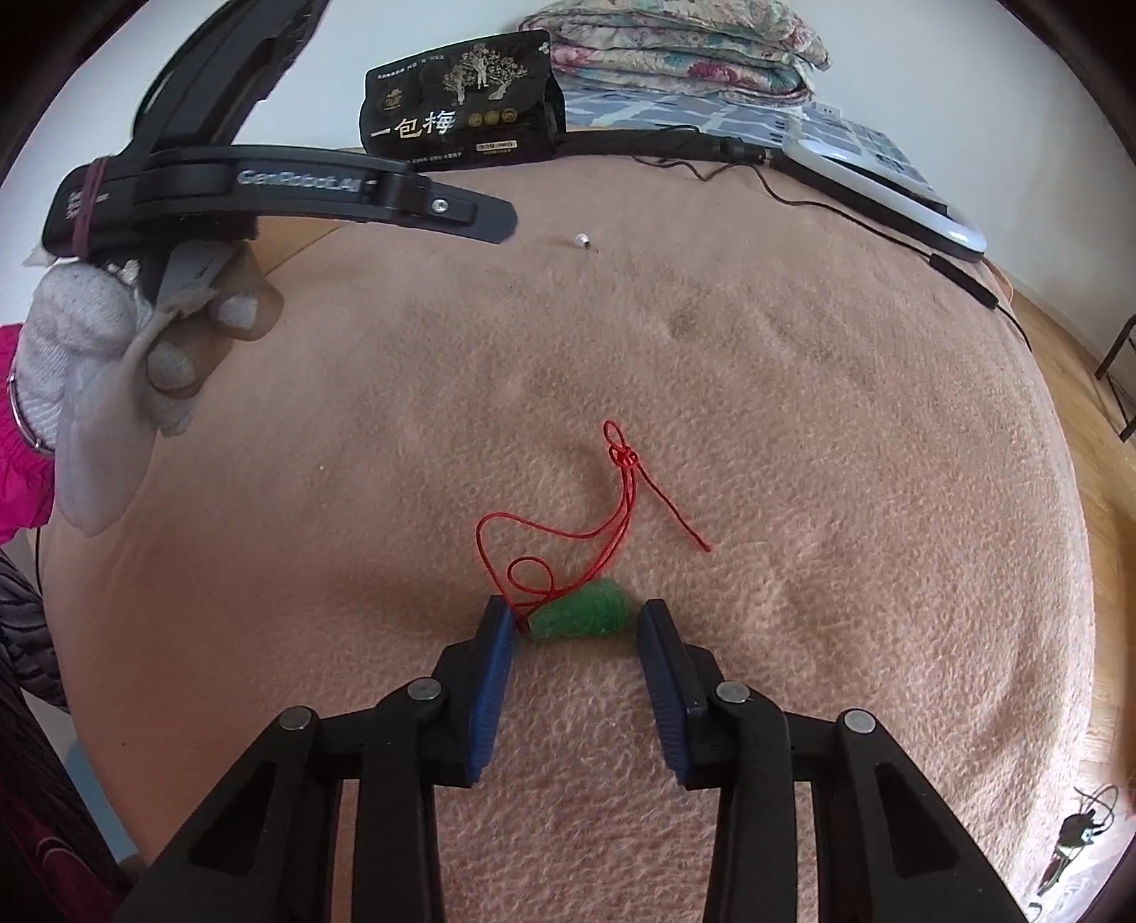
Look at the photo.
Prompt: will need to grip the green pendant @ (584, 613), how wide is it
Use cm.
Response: Approximately 1.4 centimetres.

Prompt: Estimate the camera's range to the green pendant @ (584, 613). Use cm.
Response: Approximately 11.9 centimetres.

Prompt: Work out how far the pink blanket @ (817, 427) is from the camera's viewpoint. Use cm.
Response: Approximately 14.9 centimetres.

